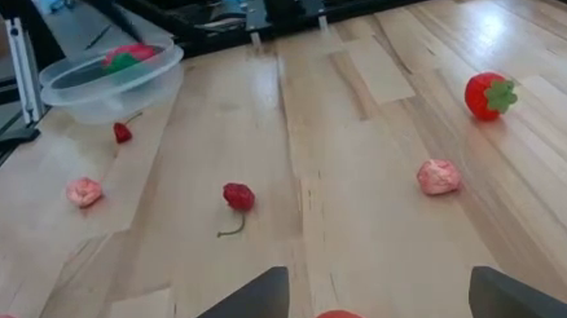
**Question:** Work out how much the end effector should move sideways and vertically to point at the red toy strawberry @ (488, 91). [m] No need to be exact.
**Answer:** 0.11 metres right, 0.03 metres up.

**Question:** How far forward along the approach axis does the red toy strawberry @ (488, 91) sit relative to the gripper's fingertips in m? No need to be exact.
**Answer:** 0.26 metres.

